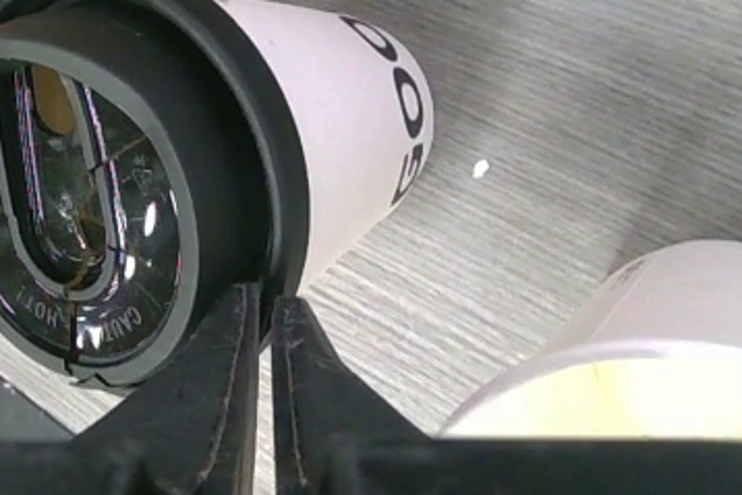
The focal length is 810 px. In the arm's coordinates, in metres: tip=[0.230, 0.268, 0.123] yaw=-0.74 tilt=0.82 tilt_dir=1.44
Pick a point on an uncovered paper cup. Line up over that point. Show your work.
Uncovered paper cup: at (711, 340)
Going straight down, the gripper lands at: (349, 267)
Error right in the image ~ 0.073 m
Error up in the image ~ 0.009 m (measured in the arm's xy plane; from this camera angle, the point appears below the landing spot)
Image right, in the arm's axes = (cos(yaw), sin(yaw)) = (cos(-0.74), sin(-0.74)) = (0.738, -0.674)
Image up, in the arm's axes = (-sin(yaw), cos(yaw)) = (0.674, 0.738)
Move = error right * image right + error up * image up = 0.073 * (0.738, -0.674) + 0.009 * (0.674, 0.738) = (0.060, -0.043) m
Target = tip + move = (0.230, 0.268) + (0.060, -0.043) = (0.290, 0.225) m
Distance to move = sqrt(0.060**2 + (-0.043)**2) = 0.074 m
Lined up to begin with (within 0.02 m)? 0.074 >= 0.02, so no
